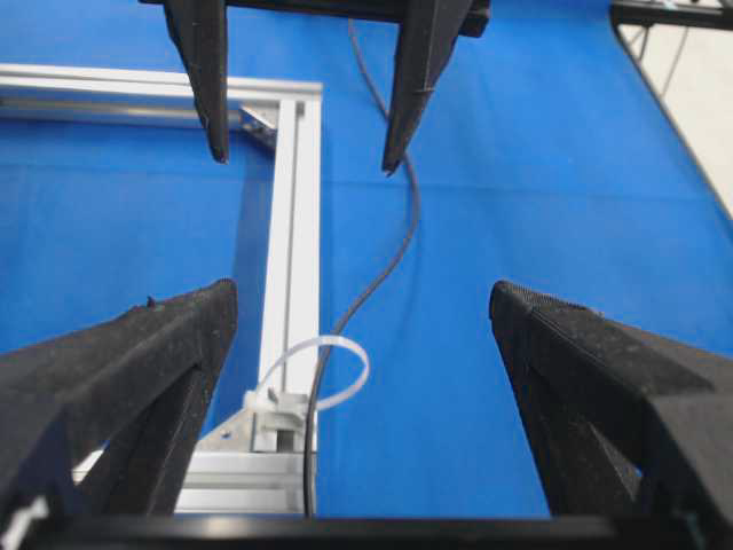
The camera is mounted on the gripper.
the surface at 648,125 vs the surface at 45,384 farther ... the surface at 648,125
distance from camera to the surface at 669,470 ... 77mm
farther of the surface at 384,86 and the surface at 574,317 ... the surface at 384,86
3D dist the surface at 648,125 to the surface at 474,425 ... 379mm
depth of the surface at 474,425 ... 384mm
